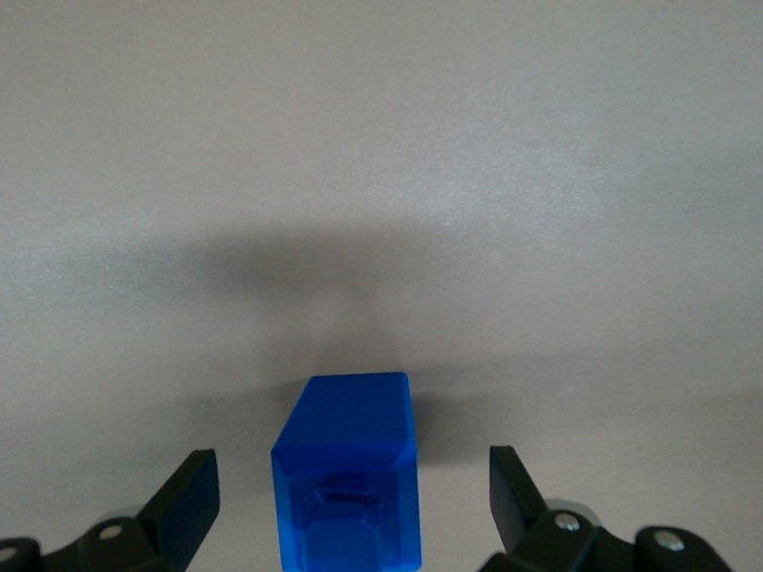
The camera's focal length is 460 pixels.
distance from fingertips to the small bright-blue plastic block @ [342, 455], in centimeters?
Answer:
1.2 centimeters in a straight line.
